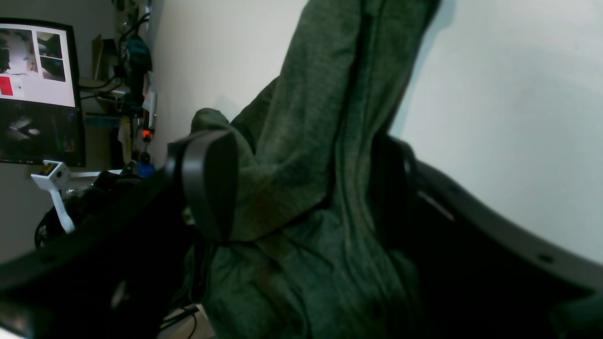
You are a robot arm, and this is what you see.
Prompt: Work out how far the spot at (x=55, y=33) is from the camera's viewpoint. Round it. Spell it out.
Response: Seventy-two centimetres.

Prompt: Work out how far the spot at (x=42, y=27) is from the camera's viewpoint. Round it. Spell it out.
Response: Seventy-one centimetres.

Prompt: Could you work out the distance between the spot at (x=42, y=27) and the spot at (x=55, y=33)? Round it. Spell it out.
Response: Three centimetres.

